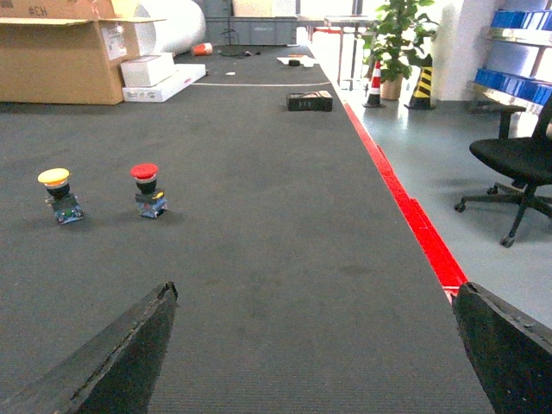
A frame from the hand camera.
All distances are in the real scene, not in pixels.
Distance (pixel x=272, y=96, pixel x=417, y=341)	111.1 centimeters.
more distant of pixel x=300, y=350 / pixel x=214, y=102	Pixel x=214, y=102.
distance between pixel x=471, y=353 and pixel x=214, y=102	122.5 centimeters.
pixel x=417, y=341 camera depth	35.1 centimeters.
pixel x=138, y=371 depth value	8.0 centimeters.
